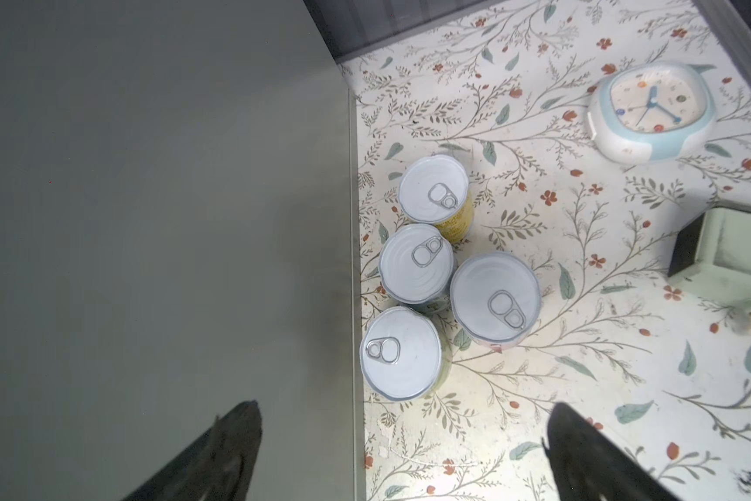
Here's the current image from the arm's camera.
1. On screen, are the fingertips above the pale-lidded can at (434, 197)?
no
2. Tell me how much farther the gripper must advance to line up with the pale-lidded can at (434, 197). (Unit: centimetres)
23.0
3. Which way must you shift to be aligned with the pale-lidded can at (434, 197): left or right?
right
